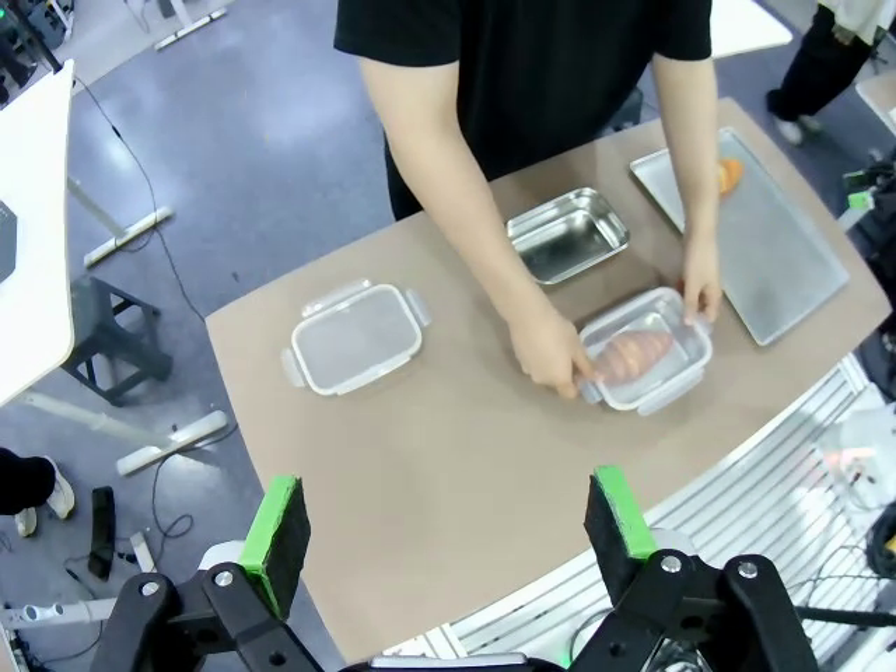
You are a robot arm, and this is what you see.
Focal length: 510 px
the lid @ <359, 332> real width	21.4 cm
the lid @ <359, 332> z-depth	77.1 cm
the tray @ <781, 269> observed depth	79.2 cm
